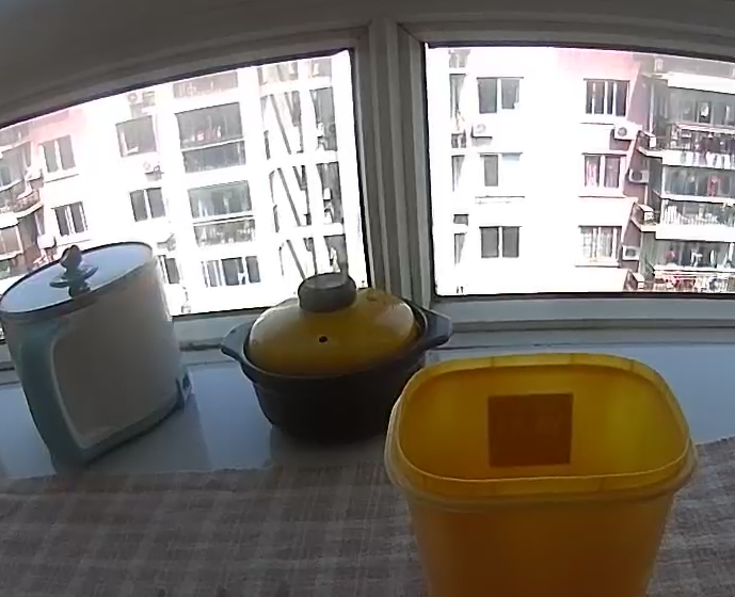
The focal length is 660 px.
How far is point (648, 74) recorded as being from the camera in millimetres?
618

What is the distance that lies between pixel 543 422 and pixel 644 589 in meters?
0.11

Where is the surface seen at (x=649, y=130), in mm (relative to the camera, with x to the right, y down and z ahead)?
(287, -191, 642)

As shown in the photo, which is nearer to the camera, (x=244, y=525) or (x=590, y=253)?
(x=244, y=525)

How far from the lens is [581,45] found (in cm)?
60.1

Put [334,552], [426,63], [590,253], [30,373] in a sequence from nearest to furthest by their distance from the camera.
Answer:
[334,552]
[30,373]
[426,63]
[590,253]

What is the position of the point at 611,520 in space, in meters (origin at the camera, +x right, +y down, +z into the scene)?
(0.107, 0.096, 0.262)

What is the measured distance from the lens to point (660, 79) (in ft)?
2.03

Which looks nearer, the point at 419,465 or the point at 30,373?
the point at 419,465

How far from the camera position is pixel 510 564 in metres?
0.28

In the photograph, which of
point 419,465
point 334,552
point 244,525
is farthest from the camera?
point 244,525

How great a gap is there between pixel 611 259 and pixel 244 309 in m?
0.43

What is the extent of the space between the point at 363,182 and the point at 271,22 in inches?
7.60

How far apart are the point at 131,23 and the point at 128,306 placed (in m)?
0.29

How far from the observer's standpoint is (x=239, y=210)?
72.9 cm

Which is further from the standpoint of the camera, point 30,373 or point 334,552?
point 30,373

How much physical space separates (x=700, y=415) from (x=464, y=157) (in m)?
0.35

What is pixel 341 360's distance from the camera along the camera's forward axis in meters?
0.51

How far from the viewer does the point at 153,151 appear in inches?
27.96

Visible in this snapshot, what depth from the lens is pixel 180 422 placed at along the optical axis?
61.7 cm

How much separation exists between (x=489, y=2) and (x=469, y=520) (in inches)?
18.45

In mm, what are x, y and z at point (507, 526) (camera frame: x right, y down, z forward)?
(60, 99, 269)

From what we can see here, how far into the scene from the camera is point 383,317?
1.809ft
